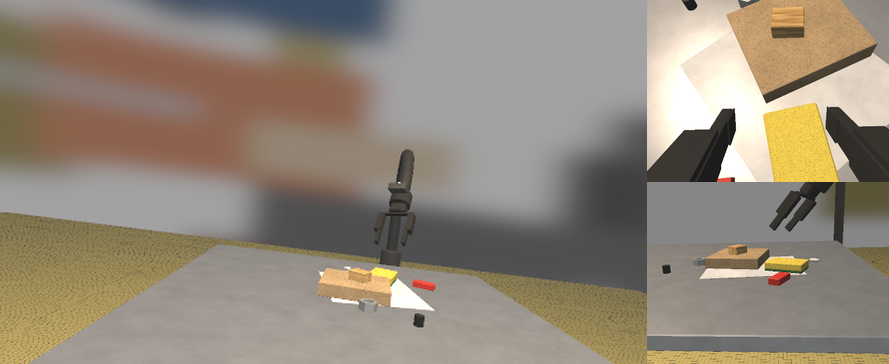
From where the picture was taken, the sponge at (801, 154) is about 9 inches away.
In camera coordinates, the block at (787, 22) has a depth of 11 inches.
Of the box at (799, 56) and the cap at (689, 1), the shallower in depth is the box.
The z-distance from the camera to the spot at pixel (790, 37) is 12 inches.
